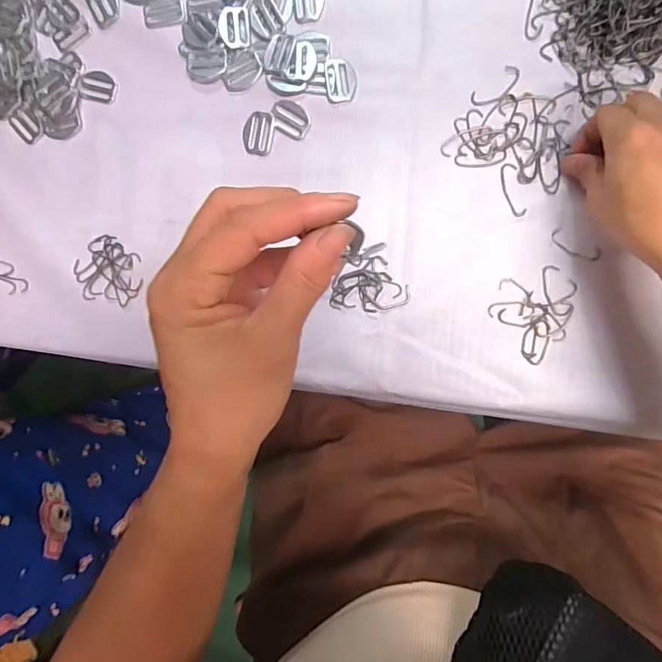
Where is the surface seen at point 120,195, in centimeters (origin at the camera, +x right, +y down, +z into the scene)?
(-17.2, -11.5, 37.6)

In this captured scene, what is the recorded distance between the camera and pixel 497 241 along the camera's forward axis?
1.067 feet

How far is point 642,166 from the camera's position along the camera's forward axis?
0.237 meters

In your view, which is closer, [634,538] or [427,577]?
[427,577]

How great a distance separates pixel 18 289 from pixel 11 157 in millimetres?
110

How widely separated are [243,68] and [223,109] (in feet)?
0.114

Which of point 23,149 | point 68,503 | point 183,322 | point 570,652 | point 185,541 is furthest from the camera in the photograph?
point 68,503

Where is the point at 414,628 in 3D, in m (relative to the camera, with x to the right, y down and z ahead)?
(0.055, 0.189, 0.313)

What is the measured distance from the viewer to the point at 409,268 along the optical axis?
0.338m

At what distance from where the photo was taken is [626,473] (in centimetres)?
47.7

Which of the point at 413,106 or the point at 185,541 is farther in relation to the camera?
the point at 413,106

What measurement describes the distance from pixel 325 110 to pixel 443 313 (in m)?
0.179

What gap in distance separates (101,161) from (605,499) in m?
0.544

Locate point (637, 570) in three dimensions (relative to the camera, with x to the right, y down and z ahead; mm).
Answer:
(254, 194, 387)

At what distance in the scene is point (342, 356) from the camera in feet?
1.153

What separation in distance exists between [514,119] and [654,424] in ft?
0.786

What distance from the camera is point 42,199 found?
0.384m

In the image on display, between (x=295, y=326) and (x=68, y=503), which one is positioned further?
(x=68, y=503)

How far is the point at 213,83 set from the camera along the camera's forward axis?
1.146ft

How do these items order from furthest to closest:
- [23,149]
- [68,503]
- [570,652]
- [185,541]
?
[68,503] > [23,149] > [570,652] > [185,541]

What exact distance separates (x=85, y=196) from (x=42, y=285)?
0.269 ft

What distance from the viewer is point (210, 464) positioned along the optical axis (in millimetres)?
196

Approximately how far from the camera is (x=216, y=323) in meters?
0.177
